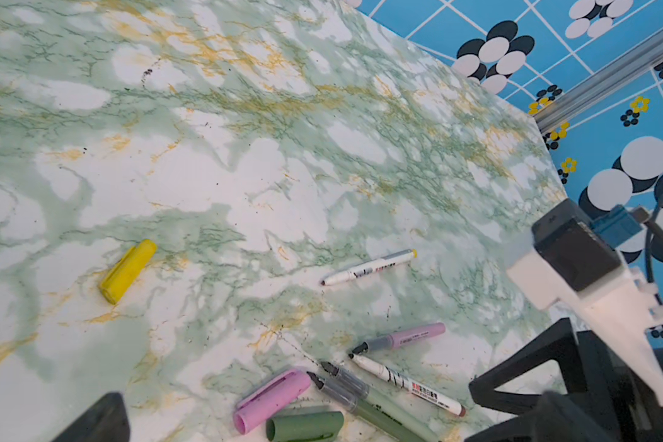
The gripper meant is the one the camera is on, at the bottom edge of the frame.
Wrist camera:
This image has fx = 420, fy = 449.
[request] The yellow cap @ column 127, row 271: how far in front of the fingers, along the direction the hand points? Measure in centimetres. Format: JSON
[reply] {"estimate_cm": 14.3}
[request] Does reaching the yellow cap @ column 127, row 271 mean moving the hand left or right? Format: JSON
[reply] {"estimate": "left"}
